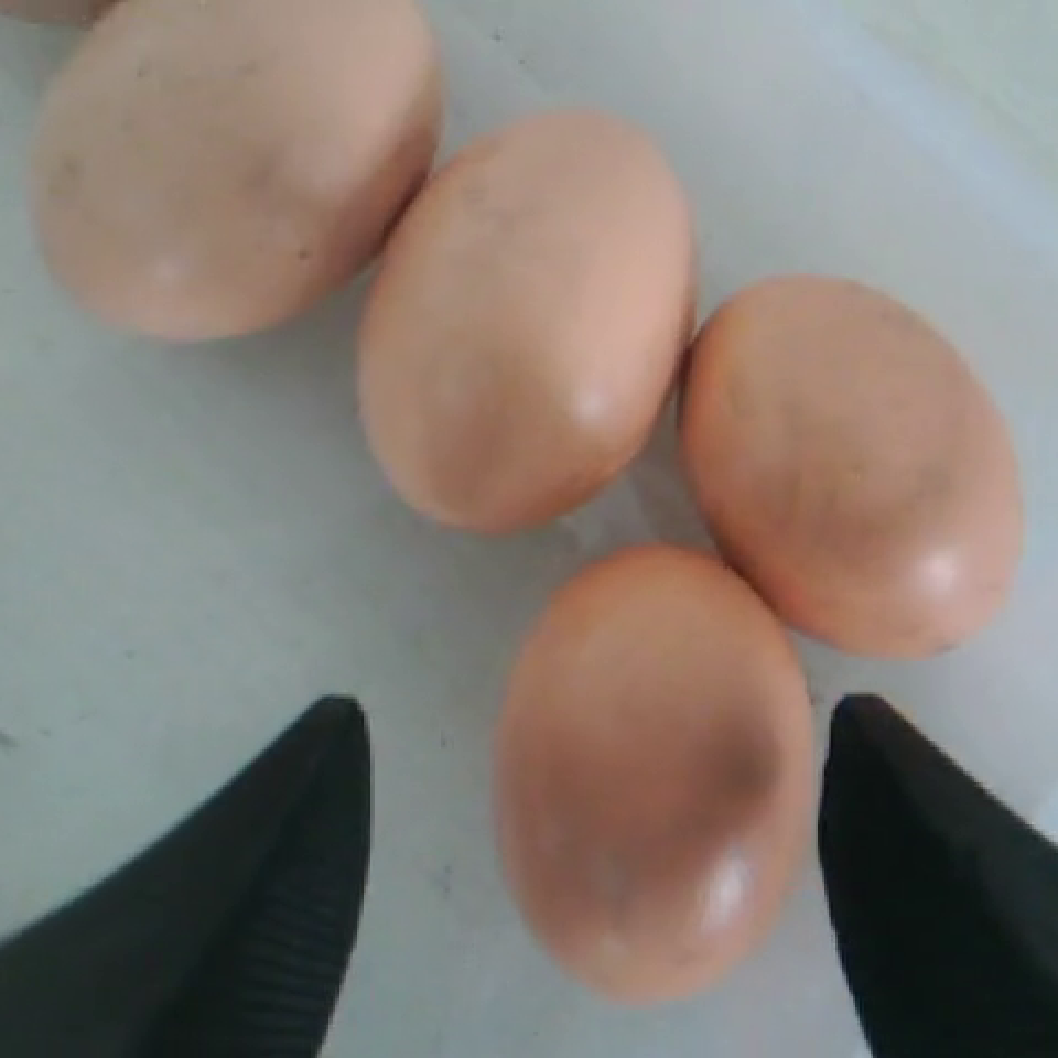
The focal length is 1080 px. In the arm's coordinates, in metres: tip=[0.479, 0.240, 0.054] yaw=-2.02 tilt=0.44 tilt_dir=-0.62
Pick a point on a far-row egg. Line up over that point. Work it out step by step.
Far-row egg: pixel (655, 772)
Where the gripper would land: (607, 761)
Error right in the picture ≈ 0.006 m
Error up in the picture ≈ -0.001 m
Picture right, in the arm's axes = (cos(yaw), sin(yaw)) = (cos(-2.02), sin(-2.02)) = (-0.434, -0.901)
Picture up, in the arm's axes = (-sin(yaw), cos(yaw)) = (0.901, -0.434)
Move = error right × picture right + error up × picture up = 0.006 × (-0.434, -0.901) + (-0.001) × (0.901, -0.434) = (-0.004, -0.005) m
Goal = tip + move = (0.479, 0.240) + (-0.004, -0.005) = (0.475, 0.235) m
Distance to move = √((-0.004)² + (-0.005)²) = 0.006 m
Lined up already (within 0.02 m)? 0.006 < 0.02, so yes
